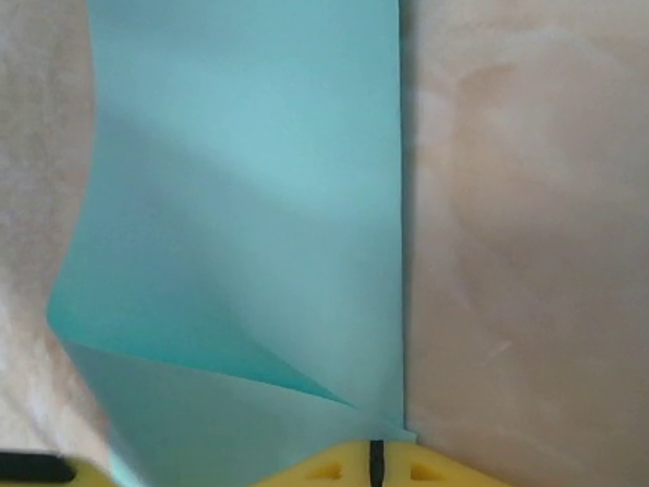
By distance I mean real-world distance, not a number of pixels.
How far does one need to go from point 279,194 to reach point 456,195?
0.033 m

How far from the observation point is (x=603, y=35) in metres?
0.067

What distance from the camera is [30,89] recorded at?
176 millimetres

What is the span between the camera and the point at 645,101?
0.212 ft

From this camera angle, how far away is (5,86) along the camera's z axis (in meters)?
0.188

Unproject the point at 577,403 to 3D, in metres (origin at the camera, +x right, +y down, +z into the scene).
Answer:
(0.033, 0.021, 0.073)

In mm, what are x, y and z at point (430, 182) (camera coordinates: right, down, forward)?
(16, -9, 85)

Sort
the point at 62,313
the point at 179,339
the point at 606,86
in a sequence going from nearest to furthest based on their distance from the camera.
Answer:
the point at 606,86, the point at 179,339, the point at 62,313

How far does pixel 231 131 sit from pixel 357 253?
0.115 feet

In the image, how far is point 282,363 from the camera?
0.105 meters

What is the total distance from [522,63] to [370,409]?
0.056 meters

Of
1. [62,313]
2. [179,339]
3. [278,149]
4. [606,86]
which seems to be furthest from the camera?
[62,313]

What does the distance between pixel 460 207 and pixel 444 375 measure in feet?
0.082

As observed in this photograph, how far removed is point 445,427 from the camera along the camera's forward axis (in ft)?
0.286

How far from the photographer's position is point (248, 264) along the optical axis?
0.110 m

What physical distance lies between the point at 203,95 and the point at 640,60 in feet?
0.254

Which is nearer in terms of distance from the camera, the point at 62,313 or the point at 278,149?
the point at 278,149

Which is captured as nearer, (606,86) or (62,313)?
(606,86)

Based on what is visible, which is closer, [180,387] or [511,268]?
[511,268]

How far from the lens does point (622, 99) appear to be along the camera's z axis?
0.217 ft

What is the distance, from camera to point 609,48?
2.63 inches

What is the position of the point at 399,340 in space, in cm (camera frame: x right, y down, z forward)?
(1.2, 1.5, 9.1)

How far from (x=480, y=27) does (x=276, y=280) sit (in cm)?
5.3
